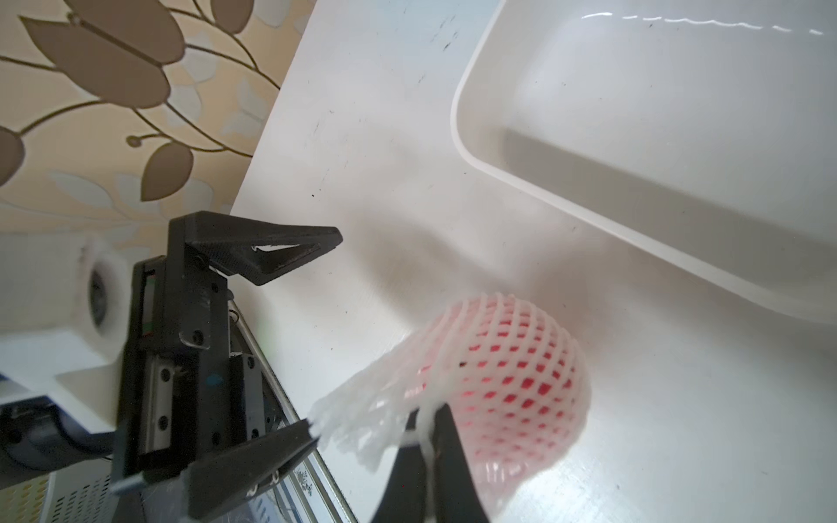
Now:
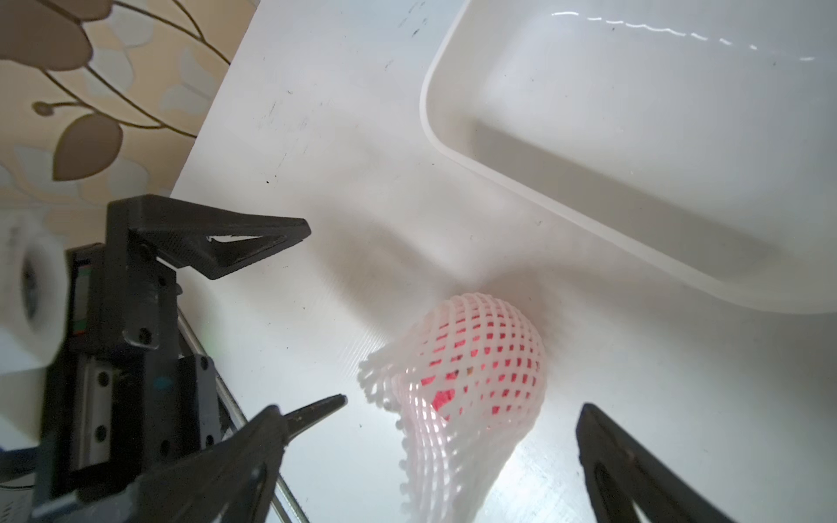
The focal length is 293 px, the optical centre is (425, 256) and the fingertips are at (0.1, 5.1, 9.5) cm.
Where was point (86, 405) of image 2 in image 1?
[152, 397]
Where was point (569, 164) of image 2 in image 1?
[605, 169]
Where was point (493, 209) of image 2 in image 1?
[526, 215]
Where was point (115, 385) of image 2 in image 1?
[175, 381]
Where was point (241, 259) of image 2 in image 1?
[281, 266]
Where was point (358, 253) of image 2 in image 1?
[398, 259]
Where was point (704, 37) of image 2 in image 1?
[756, 26]
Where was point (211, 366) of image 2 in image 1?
[260, 365]
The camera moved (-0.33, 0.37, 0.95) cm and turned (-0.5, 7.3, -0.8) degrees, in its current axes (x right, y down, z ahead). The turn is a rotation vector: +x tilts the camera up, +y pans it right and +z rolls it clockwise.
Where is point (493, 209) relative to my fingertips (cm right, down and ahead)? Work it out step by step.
Match in image 1: (526, 215)
Lens distortion: small
Corrected for the turn = (526, 215) rotated by (0.5, -7.3, 0.8) degrees = (486, 215)
Disparity in x = 486 - 493 = -7 px, too small to triangulate
Estimated depth ≈ 23.2 cm
Right of the camera ≈ 5.4 cm
Down from the camera ≈ -3.4 cm
Offset = (right, down, depth) - fingertips = (5.4, -3.4, 23.2) - (0.1, 5.1, 9.5) = (5.3, -8.5, 13.7) cm
Between the fingers? no
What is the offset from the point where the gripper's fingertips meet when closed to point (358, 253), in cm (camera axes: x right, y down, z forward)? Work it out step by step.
Match in image 1: (398, 259)
Lens distortion: small
Corrected for the turn = (398, 259) rotated by (0.5, -7.3, 0.8) degrees = (360, 256)
Disparity in y = 256 - 253 = 3 px, too small to triangulate
Estimated depth ≈ 28.3 cm
Right of the camera = (x - centre x) * depth / focal length = (358 - 425) * 28.3 / 293 = -6.5 cm
Down from the camera = (y - centre y) * depth / focal length = (253 - 256) * 28.3 / 293 = -0.3 cm
Offset = (right, down, depth) - fingertips = (-6.5, -0.3, 28.3) - (0.1, 5.1, 9.5) = (-6.6, -5.4, 18.8) cm
Between the fingers? no
